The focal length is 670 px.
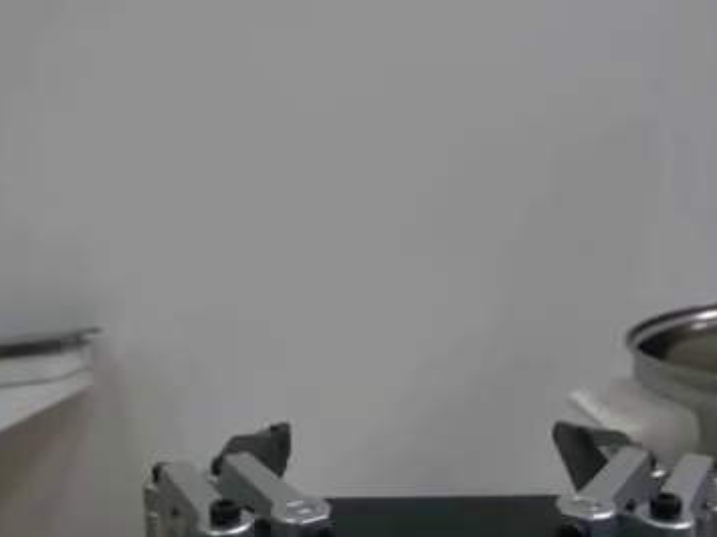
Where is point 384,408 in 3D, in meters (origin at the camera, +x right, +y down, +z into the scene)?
(0.027, 0.142, 0.668)

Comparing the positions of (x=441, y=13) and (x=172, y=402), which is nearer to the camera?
(x=441, y=13)

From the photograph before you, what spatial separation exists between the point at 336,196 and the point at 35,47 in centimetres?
32.7

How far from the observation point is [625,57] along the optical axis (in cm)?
62.3

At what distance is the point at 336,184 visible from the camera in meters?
0.651

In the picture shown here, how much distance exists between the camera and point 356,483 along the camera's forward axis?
0.679m

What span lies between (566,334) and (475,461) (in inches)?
6.26

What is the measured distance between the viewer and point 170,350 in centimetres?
67.5

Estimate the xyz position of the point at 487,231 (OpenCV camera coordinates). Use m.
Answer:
(0.127, -0.036, 0.645)

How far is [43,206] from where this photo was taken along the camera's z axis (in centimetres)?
67.2

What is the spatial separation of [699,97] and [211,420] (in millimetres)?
576

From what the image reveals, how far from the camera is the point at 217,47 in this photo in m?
0.649

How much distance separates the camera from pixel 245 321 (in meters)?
0.668

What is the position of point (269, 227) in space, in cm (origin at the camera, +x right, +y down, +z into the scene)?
(-8.7, -4.0, 65.9)

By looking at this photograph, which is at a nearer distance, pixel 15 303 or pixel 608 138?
pixel 608 138

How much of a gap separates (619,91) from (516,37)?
0.112 m

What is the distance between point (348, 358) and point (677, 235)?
34.6 cm

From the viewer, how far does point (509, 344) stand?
65.4cm

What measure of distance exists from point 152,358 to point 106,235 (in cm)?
13.1

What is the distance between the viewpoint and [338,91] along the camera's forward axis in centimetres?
64.4
